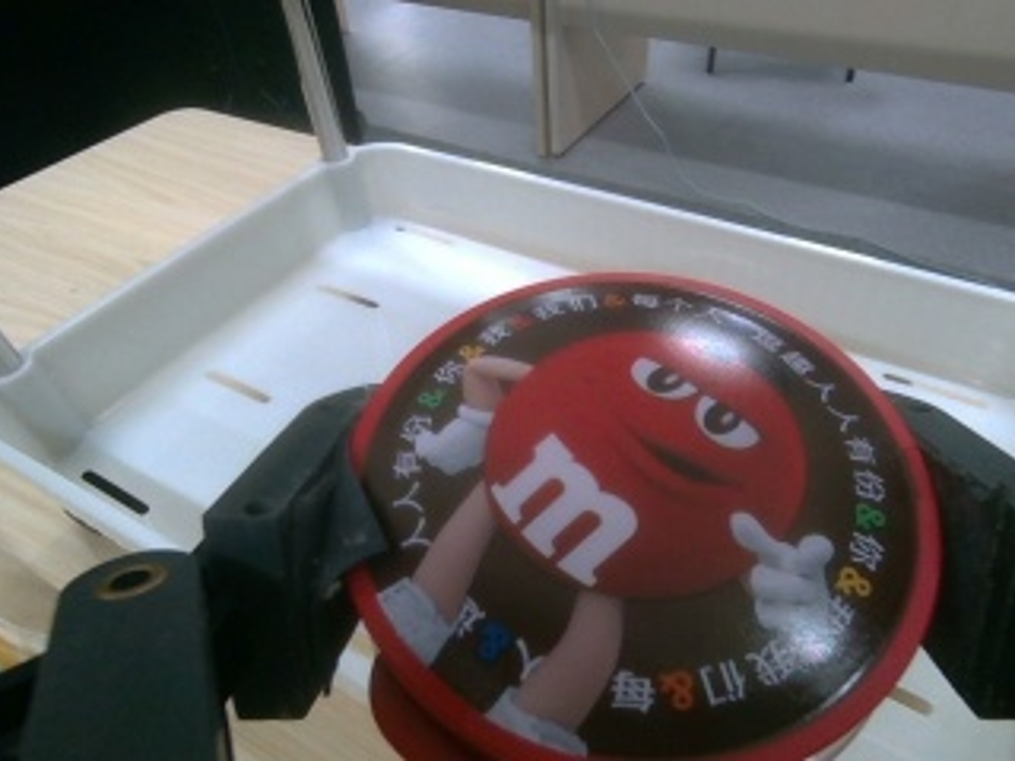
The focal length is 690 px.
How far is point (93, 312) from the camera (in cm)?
25.0
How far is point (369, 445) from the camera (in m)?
0.082
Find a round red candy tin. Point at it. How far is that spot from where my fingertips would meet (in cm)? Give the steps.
Where the fingertips would meet: at (605, 420), depth ≈ 11.2 cm
Round red candy tin: at (642, 508), depth ≈ 7.6 cm
Forward = object depth - fingertip depth = 7.6 - 11.2 = -3.6 cm
Right of the fingertips ≈ 0.1 cm
Down from the fingertips ≈ 0.8 cm
Total distance = √(forward² + right² + down²) = √((-3.6)² + 0.1² + 0.8²) = 3.7 cm
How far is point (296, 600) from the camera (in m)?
0.068
